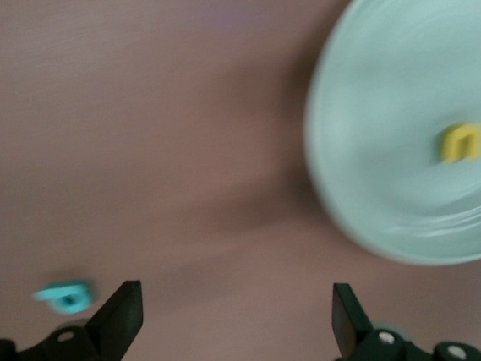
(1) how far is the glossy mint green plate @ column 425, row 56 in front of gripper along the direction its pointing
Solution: Close to 40 mm.
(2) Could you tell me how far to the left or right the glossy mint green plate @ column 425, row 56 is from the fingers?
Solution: Approximately 107 mm right.
